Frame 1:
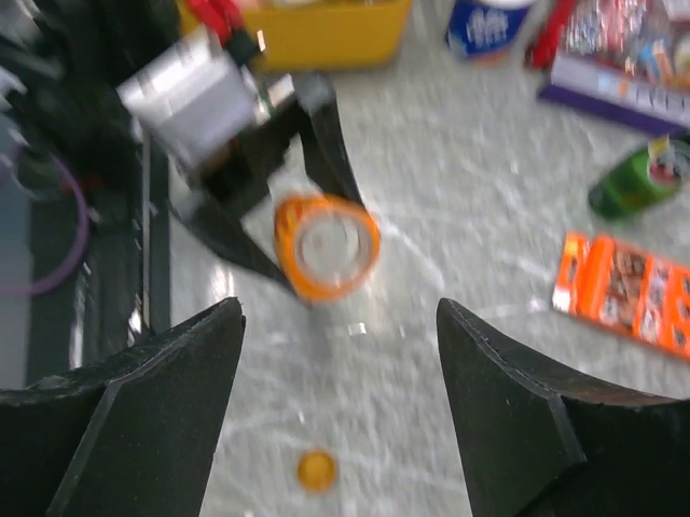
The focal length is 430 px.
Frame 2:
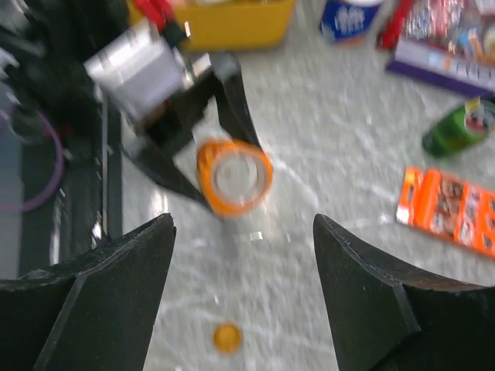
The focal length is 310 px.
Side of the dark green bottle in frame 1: right.
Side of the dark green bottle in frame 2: right.
